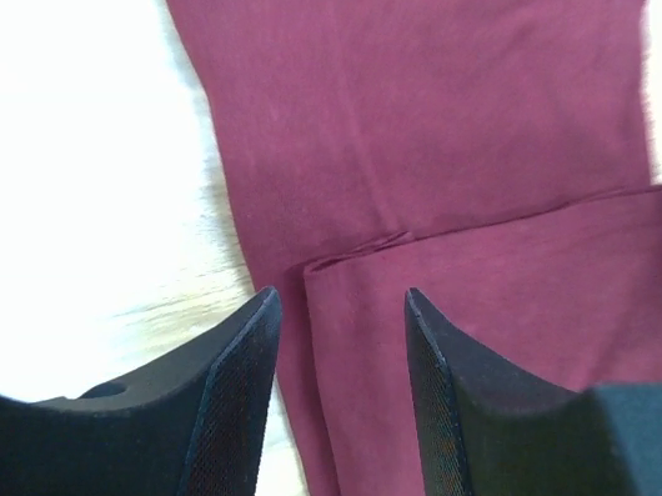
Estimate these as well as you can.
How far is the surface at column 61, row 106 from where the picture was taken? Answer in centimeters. 18.9
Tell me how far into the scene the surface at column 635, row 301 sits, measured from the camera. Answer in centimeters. 28.3
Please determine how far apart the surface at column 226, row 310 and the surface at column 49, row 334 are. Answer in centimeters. 6.7
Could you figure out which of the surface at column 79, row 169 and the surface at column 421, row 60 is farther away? surface at column 421, row 60
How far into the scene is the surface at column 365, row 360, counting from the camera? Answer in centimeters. 23.5
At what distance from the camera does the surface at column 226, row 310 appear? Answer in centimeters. 21.4
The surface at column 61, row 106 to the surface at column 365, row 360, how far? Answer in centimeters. 16.7
